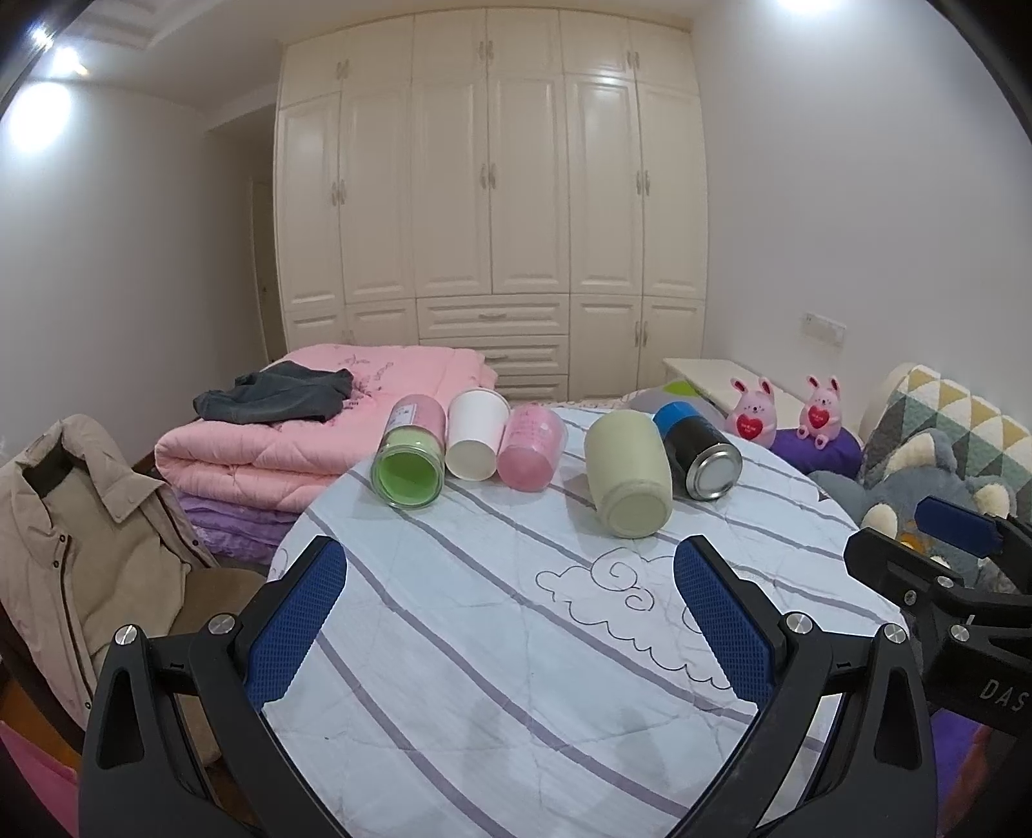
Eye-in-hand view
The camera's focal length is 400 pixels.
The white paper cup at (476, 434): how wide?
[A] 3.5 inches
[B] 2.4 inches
B
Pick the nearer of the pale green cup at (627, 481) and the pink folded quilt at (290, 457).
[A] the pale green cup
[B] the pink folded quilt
A
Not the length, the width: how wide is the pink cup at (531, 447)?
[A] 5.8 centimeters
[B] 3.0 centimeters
A
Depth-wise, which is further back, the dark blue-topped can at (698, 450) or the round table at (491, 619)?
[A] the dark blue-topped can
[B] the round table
A
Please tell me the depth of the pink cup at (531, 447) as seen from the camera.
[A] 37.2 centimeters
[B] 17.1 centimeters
A
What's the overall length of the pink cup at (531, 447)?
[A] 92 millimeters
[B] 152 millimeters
A
